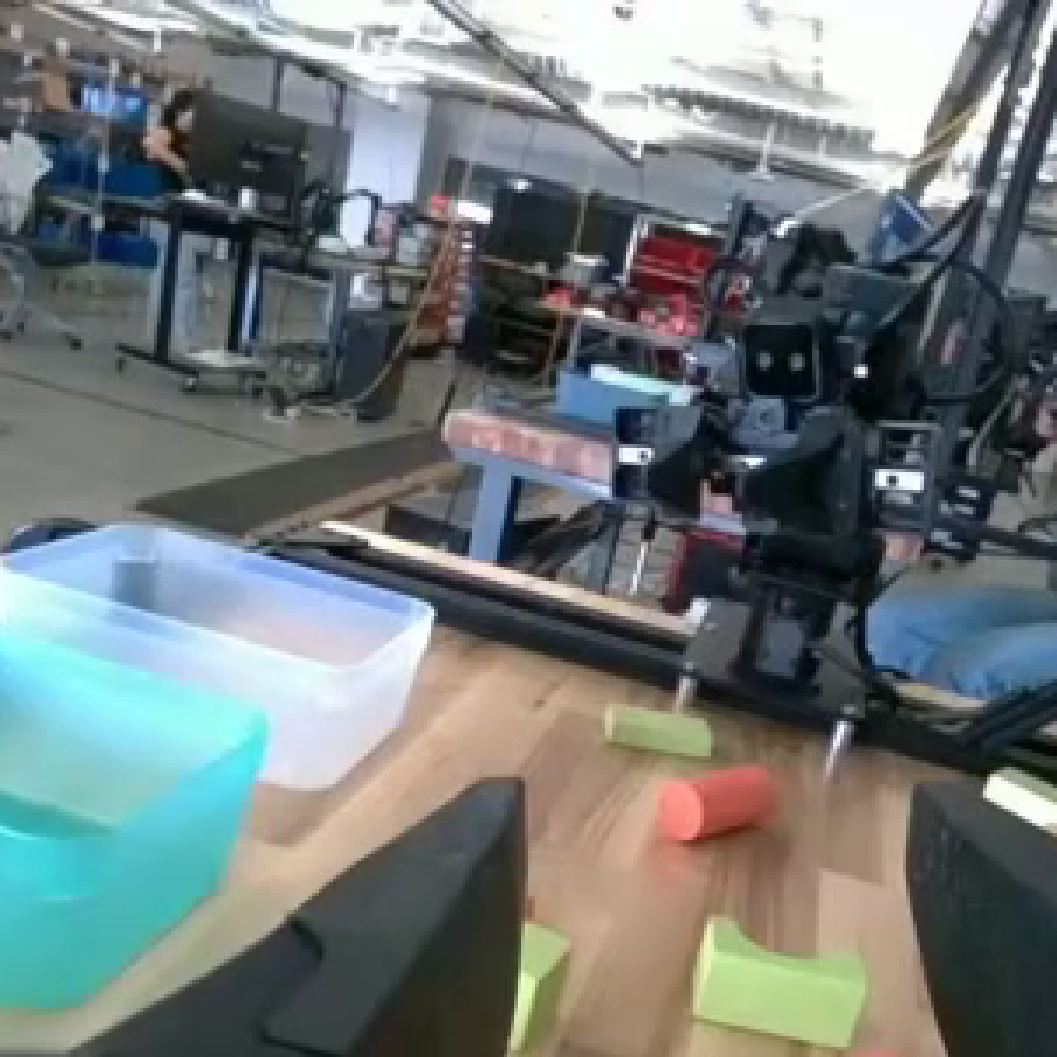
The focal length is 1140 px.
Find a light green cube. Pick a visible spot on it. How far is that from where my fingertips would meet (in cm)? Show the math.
Where the fingertips would meet: at (739, 838), depth ~ 11.0 cm
Light green cube: at (778, 995), depth ~ 42.4 cm
Ahead = object depth - fingertip depth = 42.4 - 11.0 = 31.4 cm
Right of the fingertips ~ 4.4 cm
Down from the fingertips ~ 11.4 cm
Distance = sqrt(ahead**2 + right**2 + down**2) = sqrt(31.4**2 + 4.4**2 + 11.4**2) = 33.7 cm
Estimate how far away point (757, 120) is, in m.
4.24
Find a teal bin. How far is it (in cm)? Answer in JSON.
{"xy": [15, 785], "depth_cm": 46.3}
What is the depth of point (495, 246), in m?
4.53
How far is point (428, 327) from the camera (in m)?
4.65
